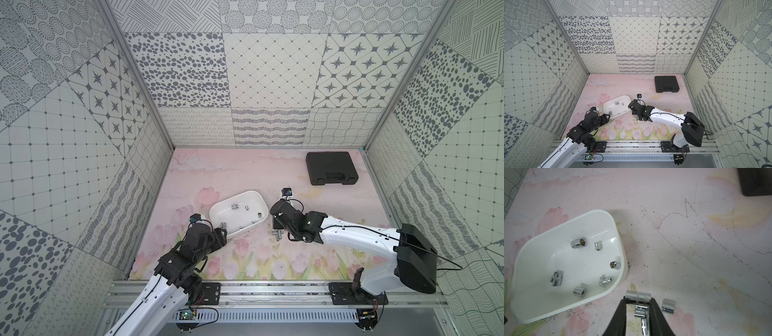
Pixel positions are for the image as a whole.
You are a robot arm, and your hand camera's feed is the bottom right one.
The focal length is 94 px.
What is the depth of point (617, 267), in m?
0.218
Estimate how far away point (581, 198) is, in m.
0.314
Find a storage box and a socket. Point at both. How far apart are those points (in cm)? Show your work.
Storage box: at (540, 255), depth: about 24.5 cm
Socket: at (638, 295), depth: about 9.3 cm
Difference across the image: about 25.5 cm
Depth difference = 24.5 - 9.3 = 15.2 cm
Straight-line distance = sqrt(difference across the image^2 + depth difference^2) = sqrt(25.5^2 + 15.2^2) = 29.7 cm
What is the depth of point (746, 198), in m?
0.210
